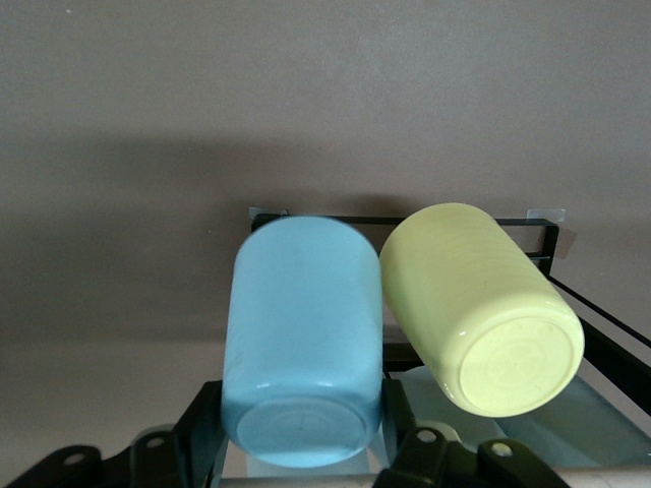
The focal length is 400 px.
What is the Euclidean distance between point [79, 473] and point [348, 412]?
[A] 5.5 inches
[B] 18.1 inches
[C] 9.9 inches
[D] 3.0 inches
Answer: D
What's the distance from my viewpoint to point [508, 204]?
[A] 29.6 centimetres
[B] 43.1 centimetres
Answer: A
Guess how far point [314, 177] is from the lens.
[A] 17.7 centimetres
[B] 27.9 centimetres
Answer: B
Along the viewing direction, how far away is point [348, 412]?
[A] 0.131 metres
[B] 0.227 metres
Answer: A
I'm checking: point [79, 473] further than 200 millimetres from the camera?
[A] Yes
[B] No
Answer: B
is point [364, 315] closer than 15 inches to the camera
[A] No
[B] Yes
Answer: B
